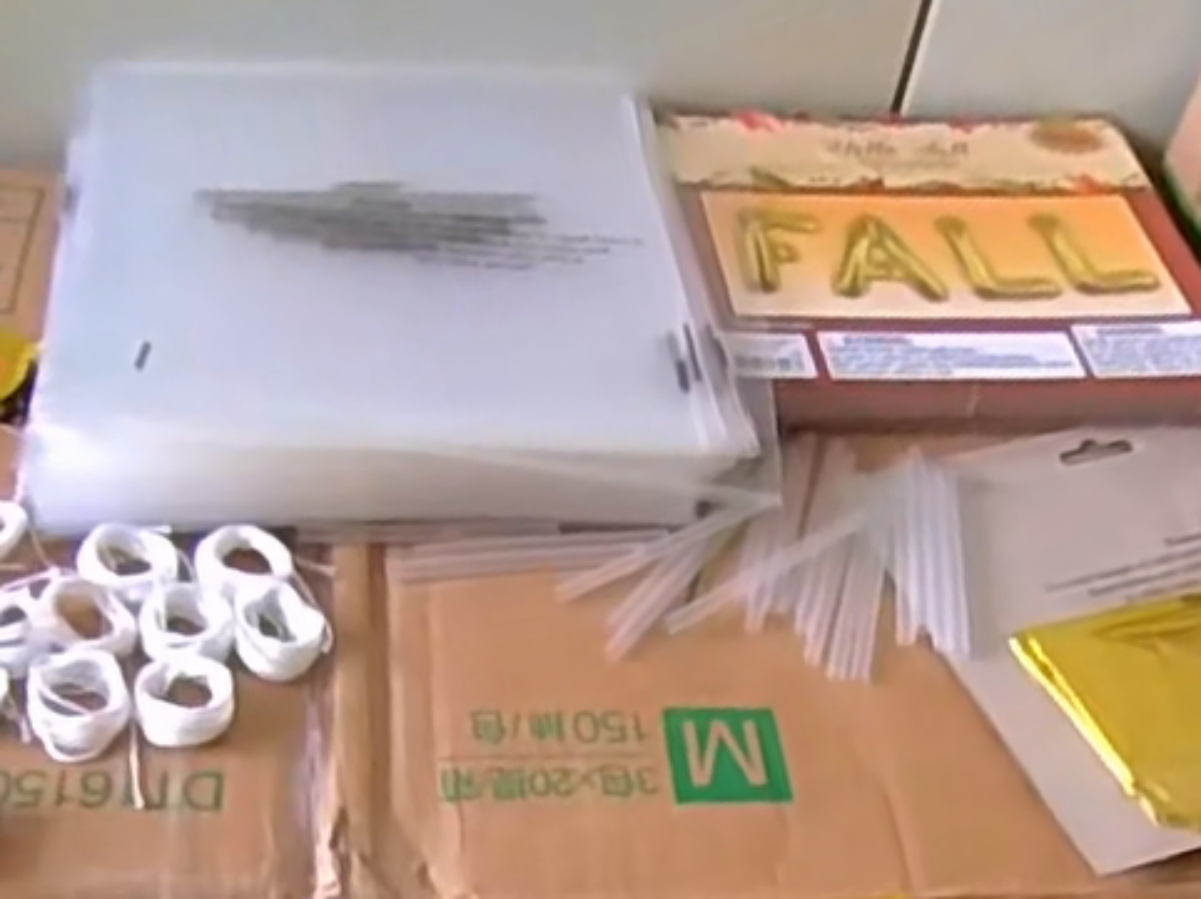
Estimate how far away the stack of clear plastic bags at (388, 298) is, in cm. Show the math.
Edges: (32, 394), (763, 394)
Real size ≈ 25.6 cm
Size in pixels = 763 − 32 = 731 px
Focal length ≈ 1530 px
Depth = focal length × real size ÷ size in pixels = 1530 × 25.6 ÷ 731 = 53.6 cm
